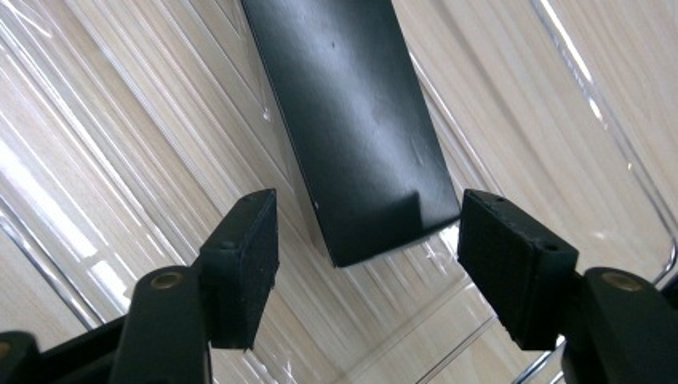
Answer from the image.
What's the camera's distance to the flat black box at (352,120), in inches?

Around 4.9 in.

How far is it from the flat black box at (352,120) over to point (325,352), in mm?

Around 114 mm.

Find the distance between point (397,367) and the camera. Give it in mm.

Around 176 mm.

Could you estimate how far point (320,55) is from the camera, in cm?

Around 12.2 cm.

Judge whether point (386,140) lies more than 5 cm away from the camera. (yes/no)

Yes.

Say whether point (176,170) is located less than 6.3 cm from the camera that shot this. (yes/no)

No.

